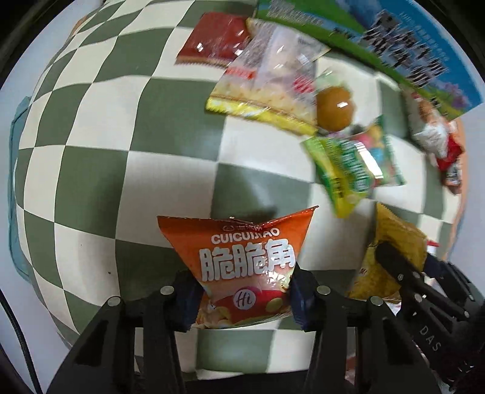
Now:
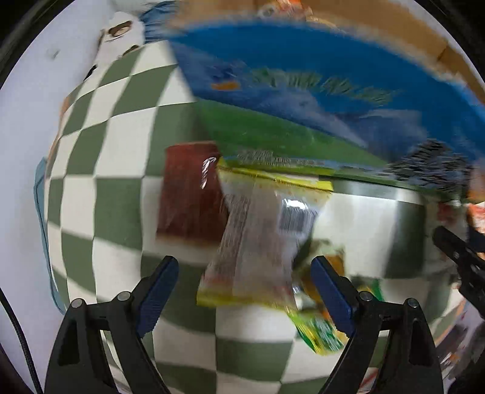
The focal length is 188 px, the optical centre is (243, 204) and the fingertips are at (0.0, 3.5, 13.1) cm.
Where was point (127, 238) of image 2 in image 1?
[140, 66]
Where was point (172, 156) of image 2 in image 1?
[205, 17]
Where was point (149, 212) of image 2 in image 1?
[174, 42]
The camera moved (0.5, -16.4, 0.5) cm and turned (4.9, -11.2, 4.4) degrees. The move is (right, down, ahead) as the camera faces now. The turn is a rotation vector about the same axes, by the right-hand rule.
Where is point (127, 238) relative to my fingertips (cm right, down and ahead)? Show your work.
In image 1: (140, 66)
Lens distortion: too large to triangulate
Depth ≈ 14.4 cm
Right of the camera ≈ -10.4 cm
Down from the camera ≈ 3.1 cm
From the fingertips = (right, down, depth) - fingertips = (-10.4, 3.1, 14.4) - (0.0, 3.5, 13.1) = (-10.4, -0.4, 1.3) cm
Between the fingers? no
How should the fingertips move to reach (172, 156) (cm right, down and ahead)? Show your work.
In image 1: (205, 17)
Lens distortion: too large to triangulate
Depth ≈ 14.5 cm
Right of the camera ≈ -5.9 cm
Down from the camera ≈ -4.1 cm
From the fingertips = (right, down, depth) - fingertips = (-5.9, -4.1, 14.5) - (0.0, 3.5, 13.1) = (-5.9, -7.6, 1.4) cm
Between the fingers? no
